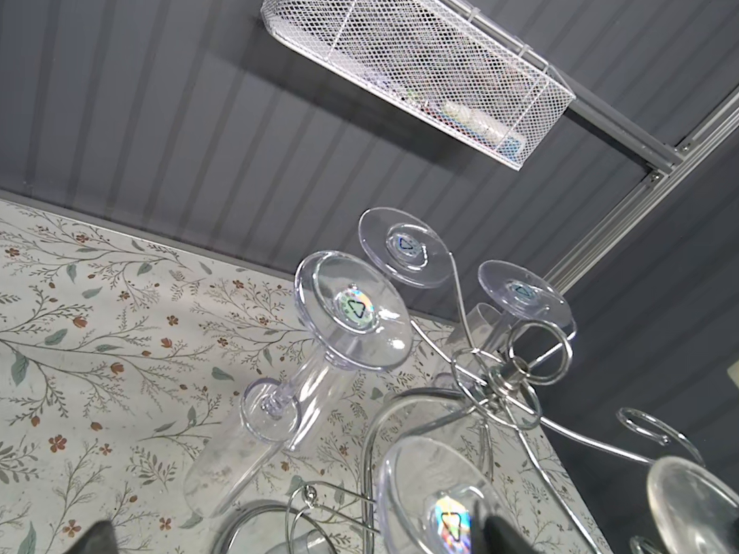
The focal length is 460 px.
1. Need the closer of the surface at column 86, row 45 and the surface at column 476, row 166 to the camera.
A: the surface at column 476, row 166
B: the surface at column 86, row 45
B
2. Need the closer of the surface at column 513, row 71 and the surface at column 270, row 213 to the camera.
A: the surface at column 513, row 71
B: the surface at column 270, row 213
A
3. Need the closer of the surface at column 685, row 219 and the surface at column 24, row 15 to the camera.
A: the surface at column 685, row 219
B: the surface at column 24, row 15
B
